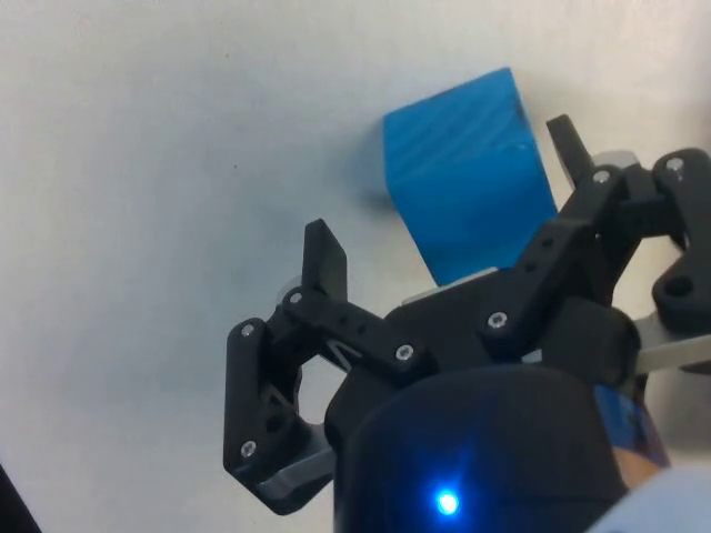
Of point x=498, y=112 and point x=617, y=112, point x=617, y=112 is lower.
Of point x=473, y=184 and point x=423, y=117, point x=473, y=184 is higher.
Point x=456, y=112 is 25 millimetres above the tabletop.
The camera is 235 millimetres above the tabletop.
